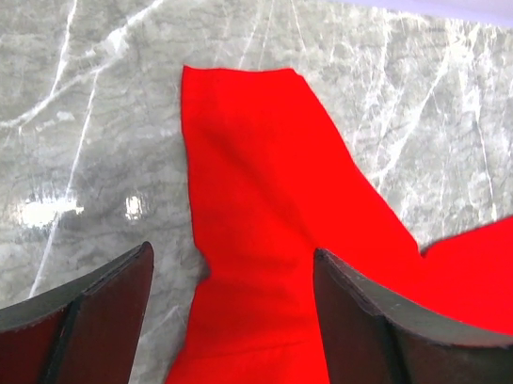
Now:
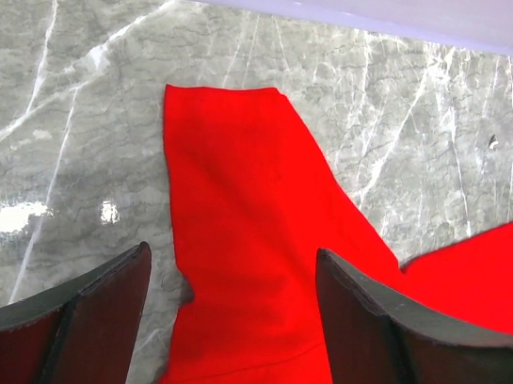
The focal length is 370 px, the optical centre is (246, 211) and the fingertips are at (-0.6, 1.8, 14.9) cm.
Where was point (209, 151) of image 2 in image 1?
[226, 132]
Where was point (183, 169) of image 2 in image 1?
[200, 151]
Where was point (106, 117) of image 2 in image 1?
[126, 98]
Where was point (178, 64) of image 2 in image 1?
[195, 46]
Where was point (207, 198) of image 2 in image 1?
[224, 178]
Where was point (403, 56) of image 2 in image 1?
[424, 35]
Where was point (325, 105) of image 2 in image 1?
[342, 86]
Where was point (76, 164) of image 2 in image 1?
[98, 144]
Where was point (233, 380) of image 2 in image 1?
[249, 359]
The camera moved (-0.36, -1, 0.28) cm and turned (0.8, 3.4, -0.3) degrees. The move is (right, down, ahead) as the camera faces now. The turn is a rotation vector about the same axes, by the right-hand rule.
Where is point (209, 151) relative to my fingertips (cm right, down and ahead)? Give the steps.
Match in image 1: (226, 132)
Lens distortion: small
With the camera's turn undone = (226, 132) rotated by (-0.8, -3.4, 0.3) degrees = (204, 137)
Parallax in y = 137 - 151 = -14 px
Pixels from centre = 137 - 211 = -74 px
Depth = (focal length * move down - pixels from centre * move ahead) / parallax = (370 * (-1) - (-74) * 0.28) / (-14) = (-370 - (-20.72)) / (-14) = -349.28 / (-14) = 24.9 cm
Right of the camera = (x - centre x) * depth / focal length = (209 - 246) * 24.9 / 370 = -2.5 cm
Down from the camera = (y - centre y) * depth / focal length = (151 - 211) * 24.9 / 370 = -4.0 cm
From the fingertips = (right, down, depth) - fingertips = (-2.5, -4.0, 24.9) - (-0.6, 1.8, 14.9) = (-1.9, -5.8, 10.0) cm
Would closing now pinch that exact spot? no
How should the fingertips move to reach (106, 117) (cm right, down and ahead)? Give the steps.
Match in image 1: (126, 98)
Lens distortion: small
With the camera's turn undone = (126, 98) rotated by (-0.8, -3.4, 0.3) degrees = (102, 101)
Parallax in y = 101 - 117 = -16 px
Pixels from centre = 101 - 211 = -110 px
Depth = (focal length * move down - pixels from centre * move ahead) / parallax = (370 * (-1) - (-110) * 0.28) / (-16) = (-370 - (-30.8)) / (-16) = -339.2 / (-16) = 21.2 cm
Right of the camera = (x - centre x) * depth / focal length = (106 - 246) * 21.2 / 370 = -8.0 cm
Down from the camera = (y - centre y) * depth / focal length = (117 - 211) * 21.2 / 370 = -5.4 cm
From the fingertips = (right, down, depth) - fingertips = (-8.0, -5.4, 21.2) - (-0.6, 1.8, 14.9) = (-7.4, -7.2, 6.3) cm
Would closing now pinch that exact spot? no
